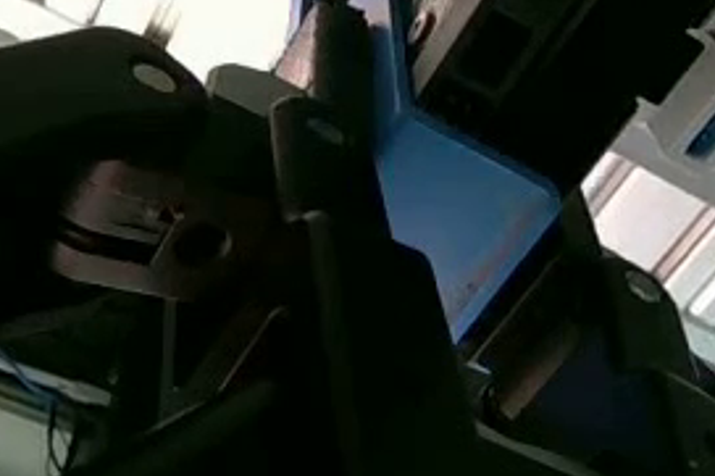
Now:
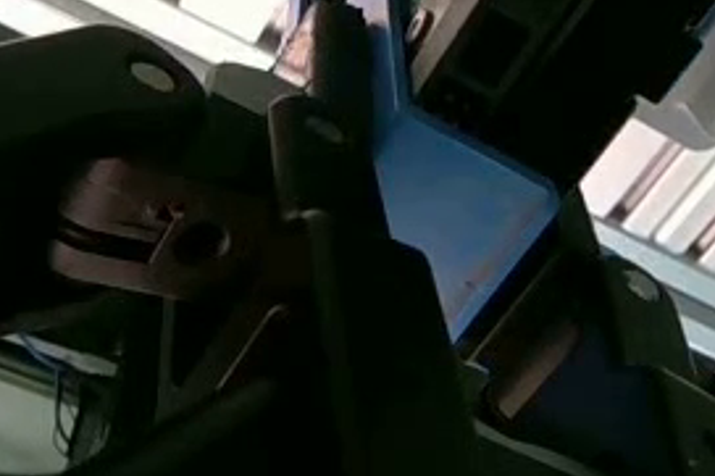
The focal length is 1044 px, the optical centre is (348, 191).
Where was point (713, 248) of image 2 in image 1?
out of view
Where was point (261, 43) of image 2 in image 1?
hidden
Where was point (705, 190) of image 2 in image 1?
out of view
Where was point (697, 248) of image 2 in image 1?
out of view
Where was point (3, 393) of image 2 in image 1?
out of view
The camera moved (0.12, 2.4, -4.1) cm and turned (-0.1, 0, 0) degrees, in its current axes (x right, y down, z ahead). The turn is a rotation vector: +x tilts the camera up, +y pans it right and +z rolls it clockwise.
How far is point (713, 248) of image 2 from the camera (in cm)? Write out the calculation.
In image 1: out of view, so can't triangulate
Depth by eye ≈ 43.2 cm
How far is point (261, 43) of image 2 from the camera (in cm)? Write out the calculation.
In image 1: hidden, so can't triangulate
Depth by eye ≈ 38.6 cm
